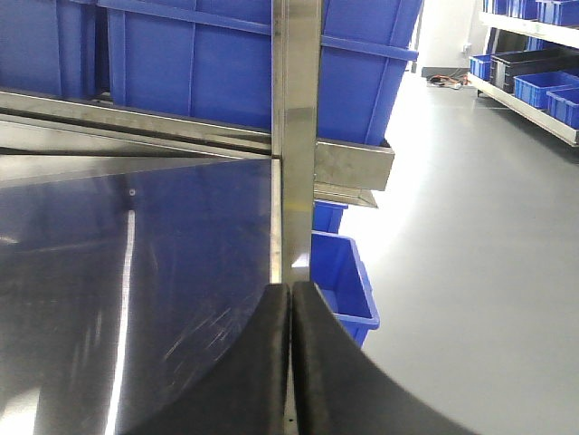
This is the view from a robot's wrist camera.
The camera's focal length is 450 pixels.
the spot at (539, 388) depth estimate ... 124.3 cm
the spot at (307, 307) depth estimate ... 9.9 cm
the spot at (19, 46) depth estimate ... 67.8 cm
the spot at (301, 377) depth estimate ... 8.7 cm
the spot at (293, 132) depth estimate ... 63.9 cm
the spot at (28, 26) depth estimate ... 66.3 cm
